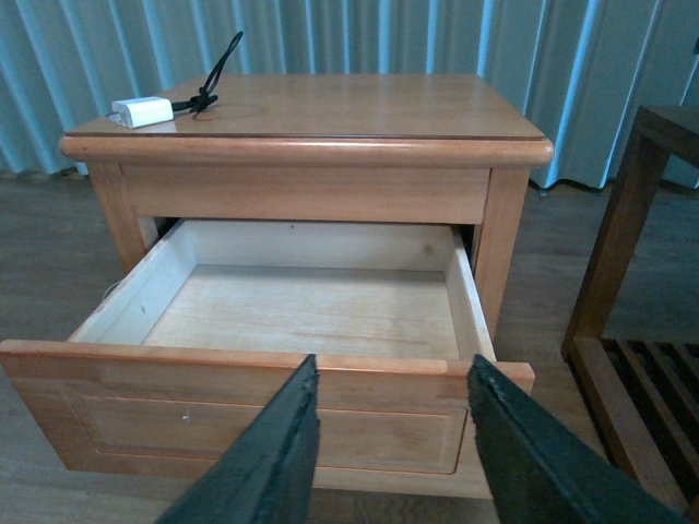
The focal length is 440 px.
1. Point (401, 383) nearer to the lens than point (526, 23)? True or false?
True
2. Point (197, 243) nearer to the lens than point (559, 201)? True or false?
True
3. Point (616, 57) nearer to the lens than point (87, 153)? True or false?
False
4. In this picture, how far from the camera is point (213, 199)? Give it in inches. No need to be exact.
18 inches
